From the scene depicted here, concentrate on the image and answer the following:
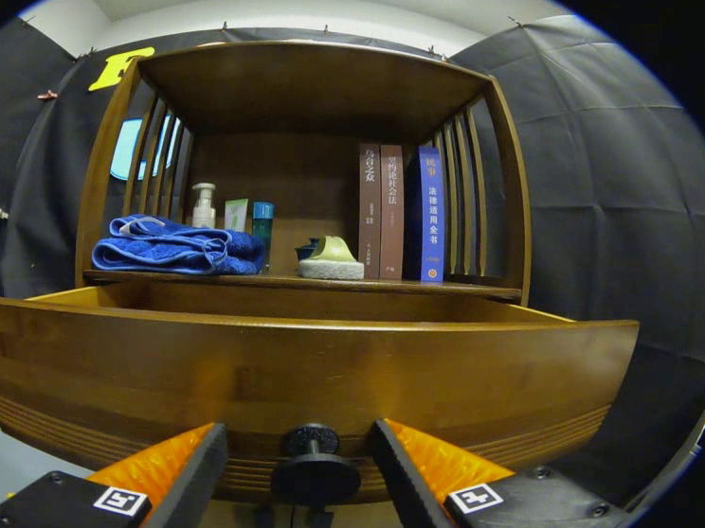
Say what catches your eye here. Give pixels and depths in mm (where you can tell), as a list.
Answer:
- countertop (276,280)
- pump bottle (203,205): 520 mm
- wooden drawer (295,364): 130 mm
- folded blue towel (176,246): 289 mm

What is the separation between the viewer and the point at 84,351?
4.26 inches

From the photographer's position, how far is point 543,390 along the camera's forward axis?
16.0cm

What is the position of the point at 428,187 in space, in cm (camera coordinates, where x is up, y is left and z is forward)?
(15.2, -13.4, 51.4)

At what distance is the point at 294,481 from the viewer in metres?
0.095

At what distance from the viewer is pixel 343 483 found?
98 mm

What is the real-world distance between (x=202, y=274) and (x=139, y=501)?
266mm

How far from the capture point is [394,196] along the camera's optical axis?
0.521 metres

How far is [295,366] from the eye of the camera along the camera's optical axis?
5.11 inches

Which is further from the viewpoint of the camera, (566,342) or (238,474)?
(566,342)

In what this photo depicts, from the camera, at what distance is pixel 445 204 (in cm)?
56.7

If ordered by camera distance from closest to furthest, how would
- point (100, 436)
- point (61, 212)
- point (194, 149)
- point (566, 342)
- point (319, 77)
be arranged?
point (100, 436) → point (566, 342) → point (319, 77) → point (194, 149) → point (61, 212)

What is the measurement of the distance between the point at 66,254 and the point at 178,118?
76.4 cm

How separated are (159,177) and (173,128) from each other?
0.468 feet

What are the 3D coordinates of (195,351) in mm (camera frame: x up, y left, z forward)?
(-44, 70, 121)

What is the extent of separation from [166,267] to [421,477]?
309 mm

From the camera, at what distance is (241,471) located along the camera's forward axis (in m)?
0.120

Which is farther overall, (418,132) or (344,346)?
(418,132)
